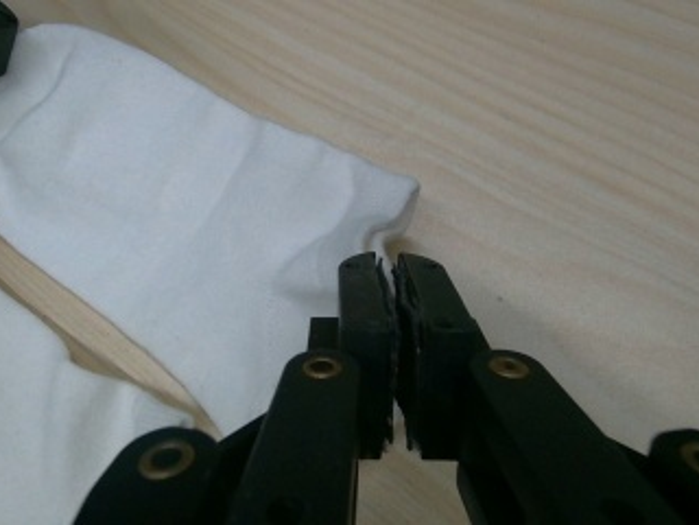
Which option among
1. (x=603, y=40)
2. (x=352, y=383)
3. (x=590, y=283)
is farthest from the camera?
(x=603, y=40)

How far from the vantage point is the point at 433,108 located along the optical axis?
0.540ft

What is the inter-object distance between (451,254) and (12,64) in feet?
0.57

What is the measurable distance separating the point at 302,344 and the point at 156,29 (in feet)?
0.48

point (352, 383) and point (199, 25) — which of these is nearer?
point (352, 383)

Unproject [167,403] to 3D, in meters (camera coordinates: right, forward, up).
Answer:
(-0.054, 0.140, -0.042)

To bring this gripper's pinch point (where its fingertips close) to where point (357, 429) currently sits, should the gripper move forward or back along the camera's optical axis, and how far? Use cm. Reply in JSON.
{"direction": "back", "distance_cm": 4.9}

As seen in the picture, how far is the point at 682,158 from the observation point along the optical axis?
15.1 centimetres

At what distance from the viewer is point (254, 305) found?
0.444 feet

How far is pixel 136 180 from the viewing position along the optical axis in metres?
0.16

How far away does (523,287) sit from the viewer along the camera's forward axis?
14.2cm

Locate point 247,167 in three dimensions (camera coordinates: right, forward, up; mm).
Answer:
(-34, 160, 32)

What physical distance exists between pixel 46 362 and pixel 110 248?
4.0 cm

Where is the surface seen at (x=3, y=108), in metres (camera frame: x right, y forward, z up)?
(-0.127, 0.172, 0.057)

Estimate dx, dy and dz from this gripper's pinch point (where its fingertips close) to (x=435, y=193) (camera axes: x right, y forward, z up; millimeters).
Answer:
(20, 42, 29)

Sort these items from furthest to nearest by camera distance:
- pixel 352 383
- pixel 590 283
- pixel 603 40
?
pixel 603 40 → pixel 590 283 → pixel 352 383

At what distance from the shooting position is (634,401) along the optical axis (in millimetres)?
130

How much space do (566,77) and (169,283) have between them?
0.15m

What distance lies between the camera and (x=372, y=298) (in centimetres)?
8.3

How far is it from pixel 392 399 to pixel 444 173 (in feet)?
0.32

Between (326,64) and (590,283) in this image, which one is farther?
(326,64)

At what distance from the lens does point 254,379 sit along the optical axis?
125 mm

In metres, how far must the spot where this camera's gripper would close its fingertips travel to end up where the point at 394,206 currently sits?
0.03

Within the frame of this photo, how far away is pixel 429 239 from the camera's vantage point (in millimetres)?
150

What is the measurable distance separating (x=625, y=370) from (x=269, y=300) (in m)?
0.10

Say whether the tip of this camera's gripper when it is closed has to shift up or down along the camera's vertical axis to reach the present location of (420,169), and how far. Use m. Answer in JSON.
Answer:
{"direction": "up", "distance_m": 0.037}

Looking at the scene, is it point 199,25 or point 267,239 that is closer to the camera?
point 267,239
